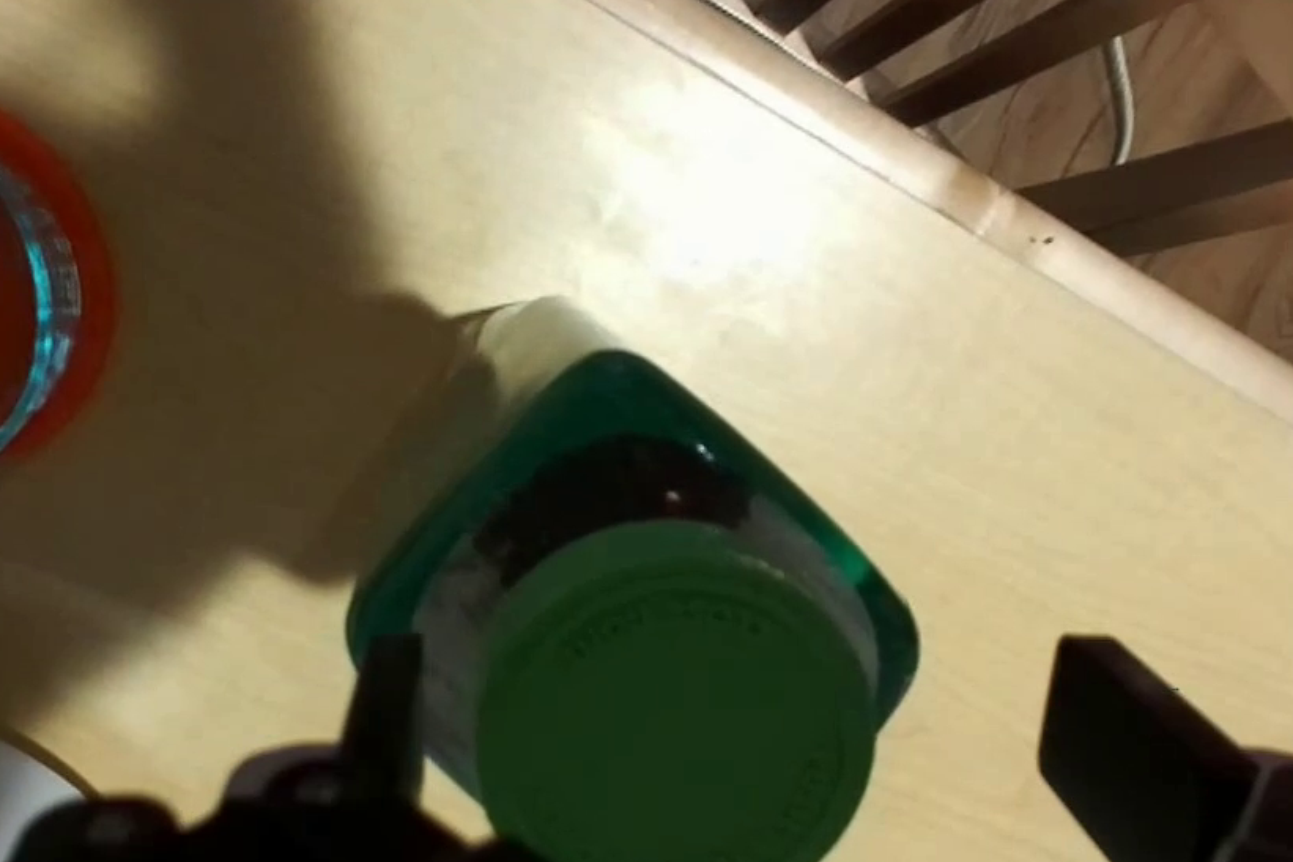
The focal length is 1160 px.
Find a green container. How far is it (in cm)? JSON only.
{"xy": [671, 642], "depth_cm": 15.4}
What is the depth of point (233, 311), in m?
0.49
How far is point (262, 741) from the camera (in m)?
0.54
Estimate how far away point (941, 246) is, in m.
0.50
